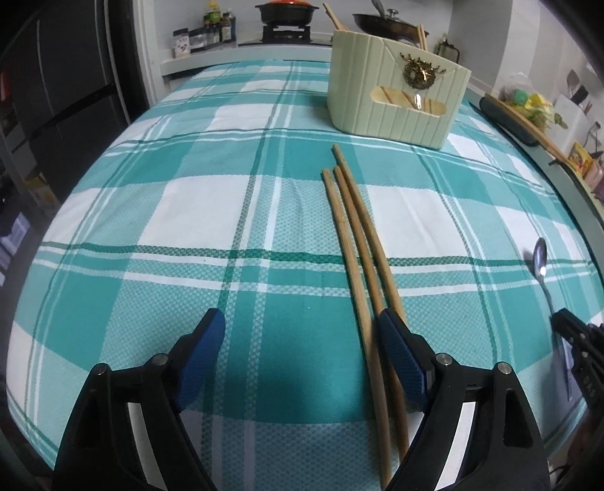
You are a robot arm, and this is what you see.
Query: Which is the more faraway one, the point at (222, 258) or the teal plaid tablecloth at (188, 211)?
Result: The teal plaid tablecloth at (188, 211)
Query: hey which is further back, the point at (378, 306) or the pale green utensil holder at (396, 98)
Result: The pale green utensil holder at (396, 98)
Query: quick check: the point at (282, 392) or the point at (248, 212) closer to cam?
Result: The point at (282, 392)
